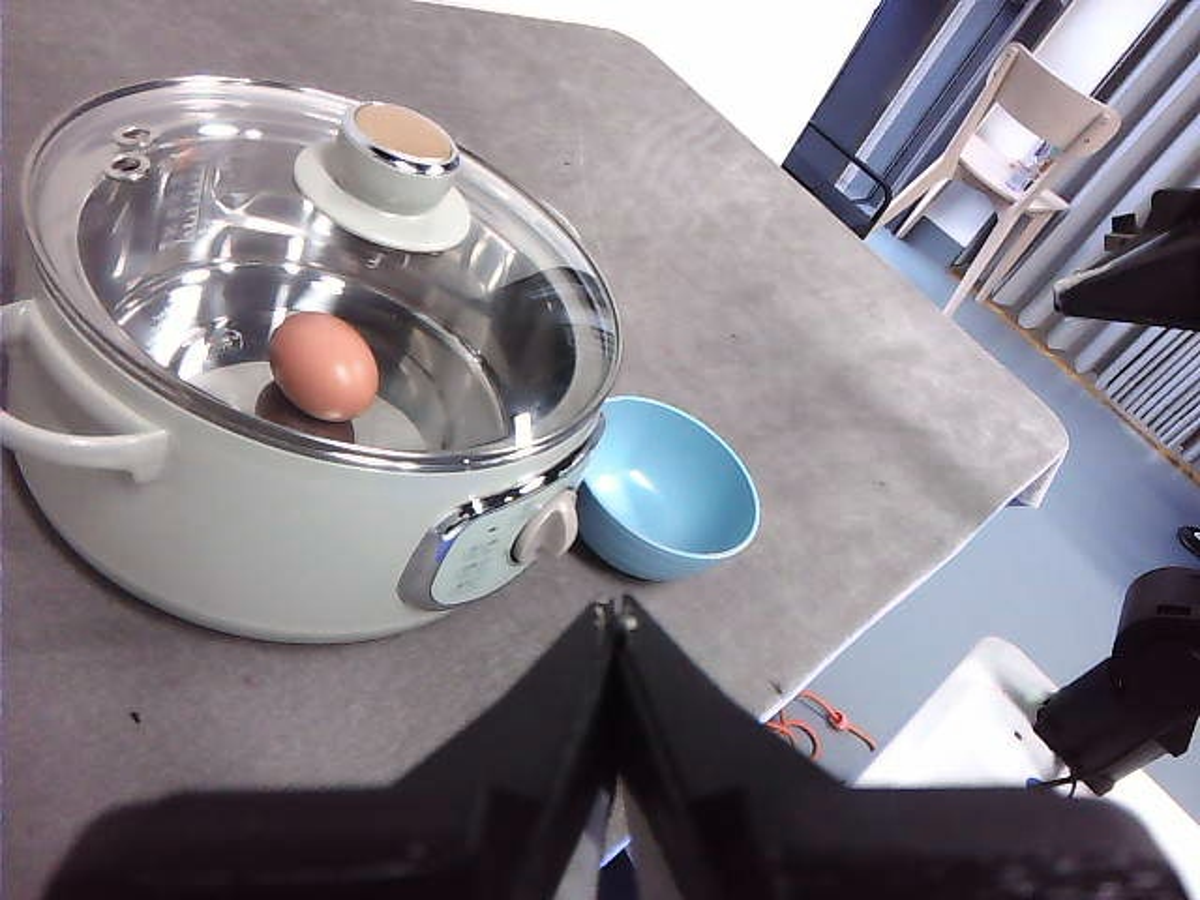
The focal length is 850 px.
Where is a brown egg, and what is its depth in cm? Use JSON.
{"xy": [323, 366], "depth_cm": 38.2}
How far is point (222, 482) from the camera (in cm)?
28.3
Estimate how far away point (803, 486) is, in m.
0.623
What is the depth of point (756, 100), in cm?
150.5
